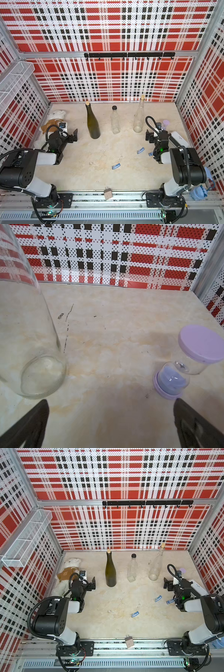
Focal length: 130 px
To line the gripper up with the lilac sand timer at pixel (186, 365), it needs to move eight centimetres to the right.
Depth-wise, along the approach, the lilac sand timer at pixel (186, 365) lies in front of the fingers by five centimetres.
